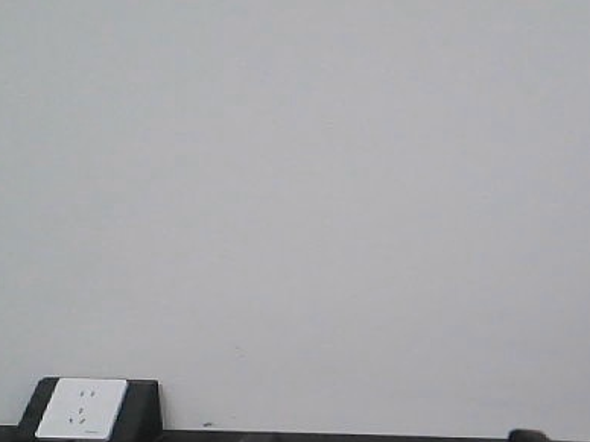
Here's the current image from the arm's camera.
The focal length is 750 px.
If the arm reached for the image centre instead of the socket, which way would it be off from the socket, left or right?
right
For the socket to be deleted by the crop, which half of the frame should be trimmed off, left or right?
left
